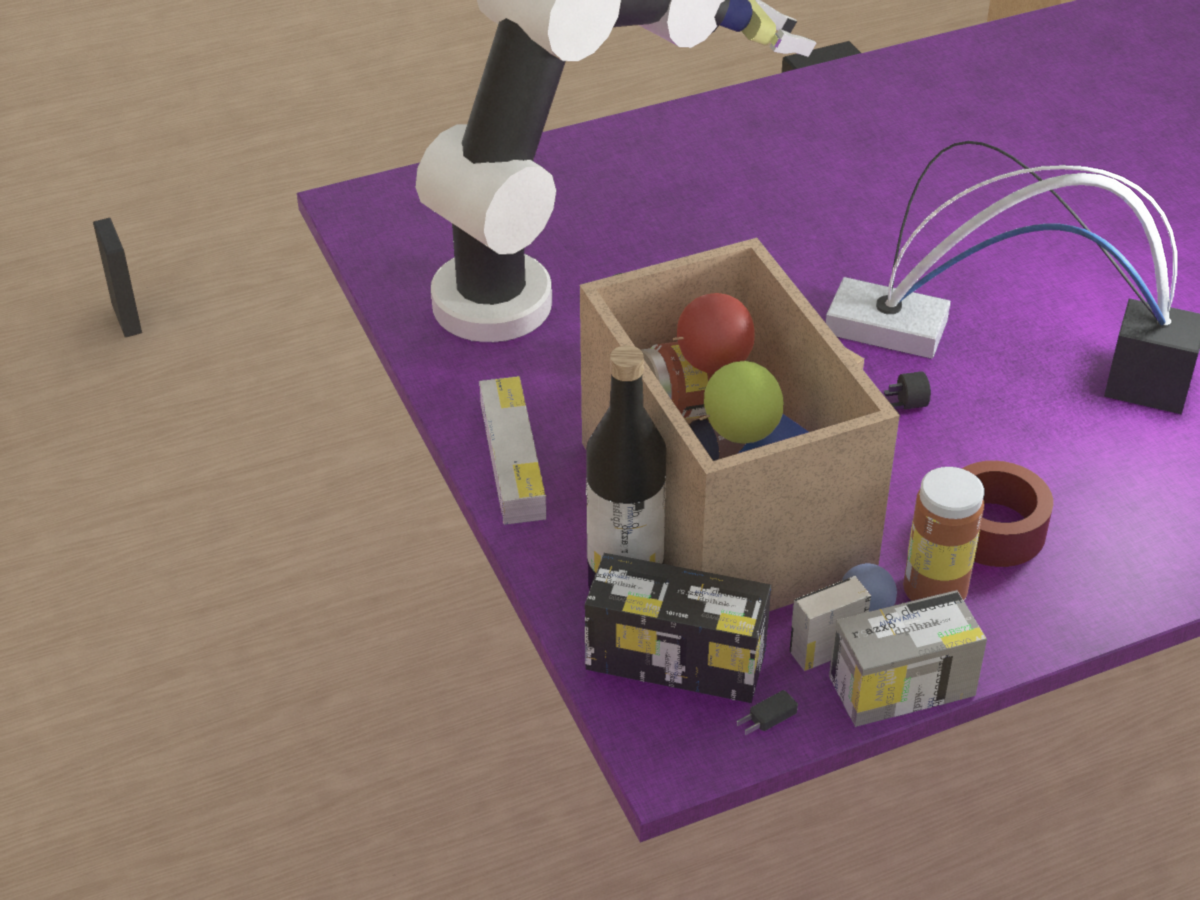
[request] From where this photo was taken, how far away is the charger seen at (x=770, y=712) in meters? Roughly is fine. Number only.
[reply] 1.8
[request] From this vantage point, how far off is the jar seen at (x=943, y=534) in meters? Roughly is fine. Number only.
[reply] 1.8
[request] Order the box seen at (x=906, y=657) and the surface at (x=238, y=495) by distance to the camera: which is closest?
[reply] box seen at (x=906, y=657)
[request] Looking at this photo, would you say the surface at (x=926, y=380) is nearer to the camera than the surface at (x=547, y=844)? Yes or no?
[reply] Yes.
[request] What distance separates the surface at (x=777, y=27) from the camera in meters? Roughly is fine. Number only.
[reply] 2.4
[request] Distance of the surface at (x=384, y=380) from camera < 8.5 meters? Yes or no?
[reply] Yes.
